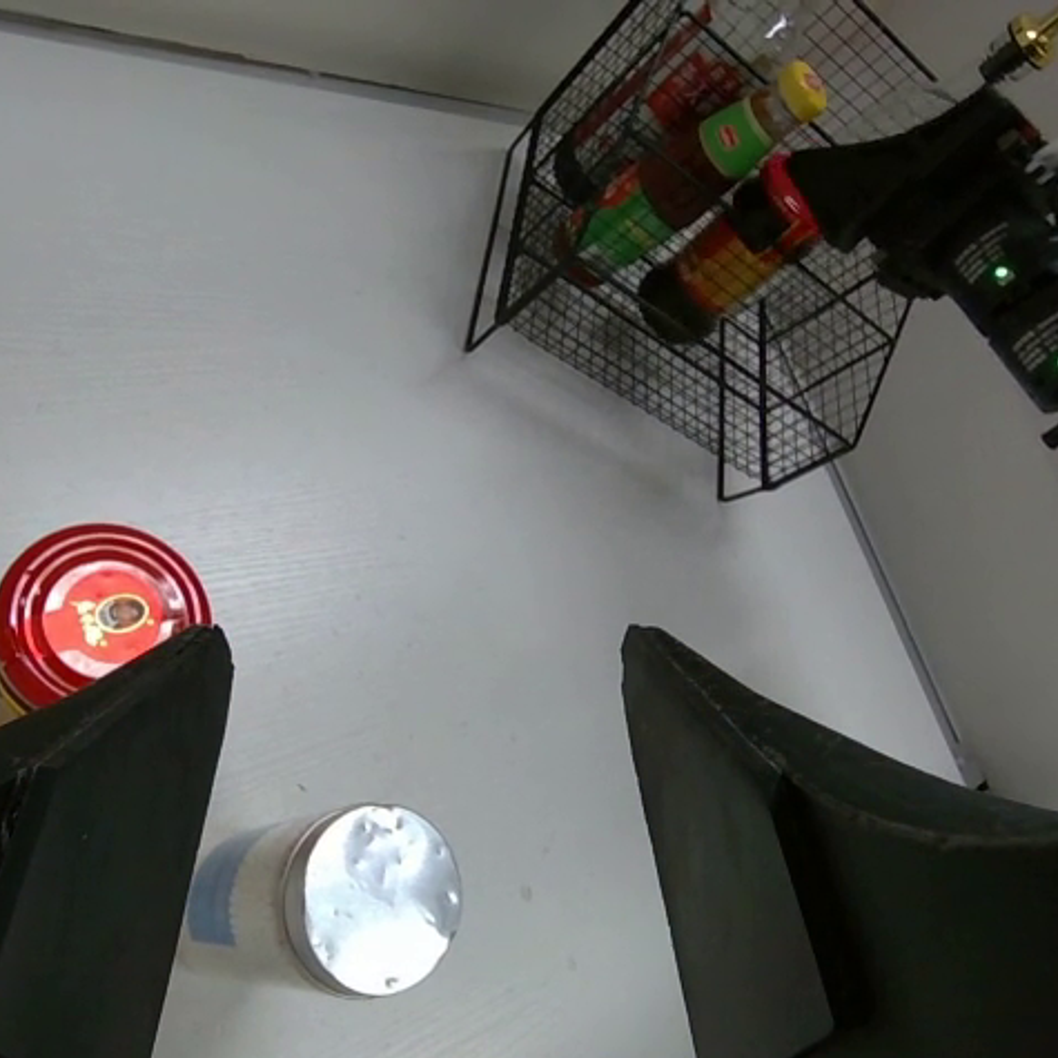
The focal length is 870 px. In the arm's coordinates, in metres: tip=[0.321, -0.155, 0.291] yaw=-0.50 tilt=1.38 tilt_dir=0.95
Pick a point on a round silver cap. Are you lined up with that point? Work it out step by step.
Round silver cap: pixel (375, 885)
Going straight down, the gripper lands at: (94, 838)
Offset right in the image ≈ 0.060 m
Offset up in the image ≈ -0.026 m
Image right, in the arm's axes = (cos(yaw), sin(yaw)) = (cos(-0.50), sin(-0.50)) = (0.878, -0.479)
Image up, in the arm's axes = (-sin(yaw), cos(yaw)) = (0.479, 0.878)
Move = offset right × image right + offset up × image up = 0.060 × (0.878, -0.479) + (-0.026) × (0.479, 0.878) = (0.040, -0.052) m
Goal = tip + move = (0.321, -0.155) + (0.040, -0.052) = (0.361, -0.207) m
Distance to move = √(0.040² + (-0.052)²) = 0.066 m
Lined up (within 0.02 m)? 0.066 ≥ 0.02, so no
